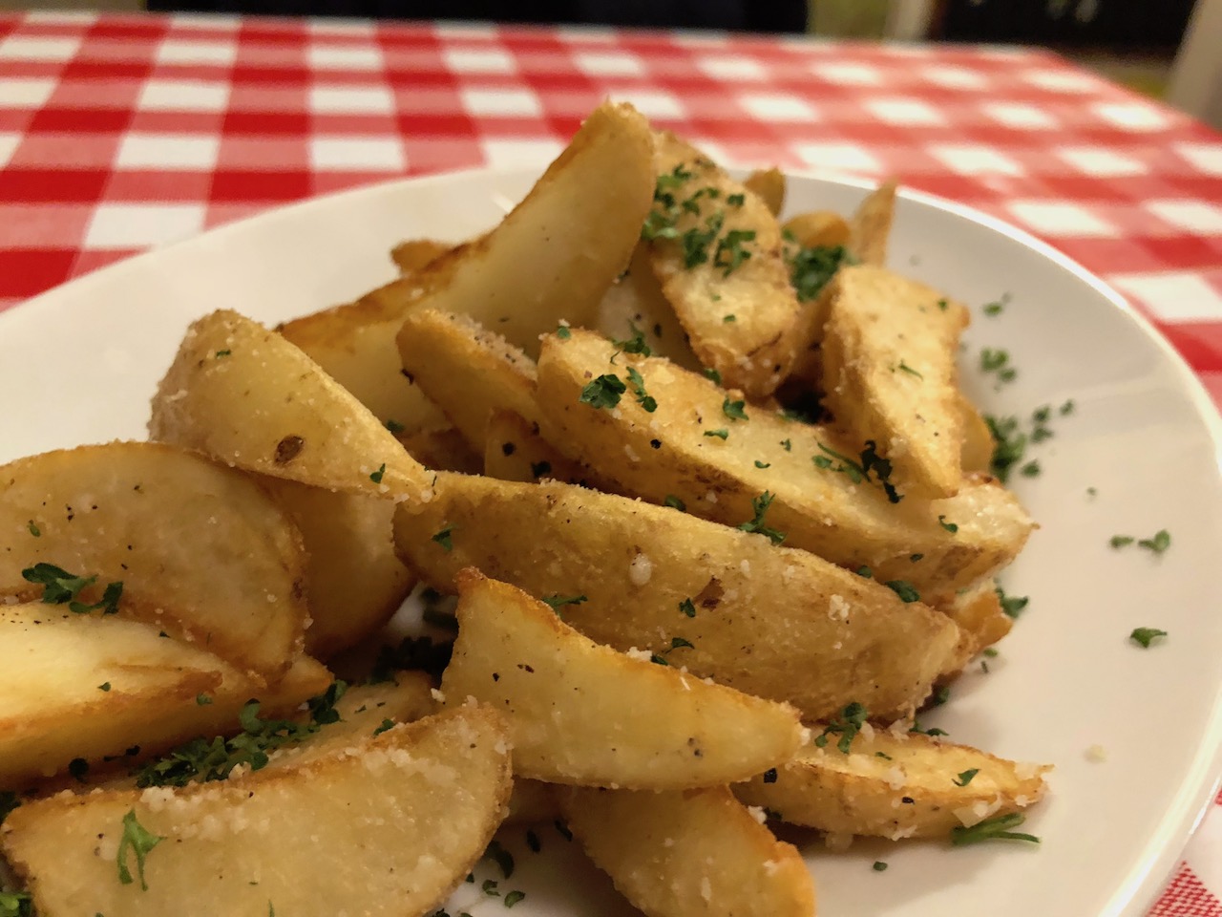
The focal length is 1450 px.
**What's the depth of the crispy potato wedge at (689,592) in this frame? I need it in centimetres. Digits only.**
20.2

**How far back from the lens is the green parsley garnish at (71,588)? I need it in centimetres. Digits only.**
20.5

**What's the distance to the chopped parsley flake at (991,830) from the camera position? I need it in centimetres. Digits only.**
20.1

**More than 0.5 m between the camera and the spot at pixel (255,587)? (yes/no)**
No.

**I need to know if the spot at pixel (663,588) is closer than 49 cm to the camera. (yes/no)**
Yes.

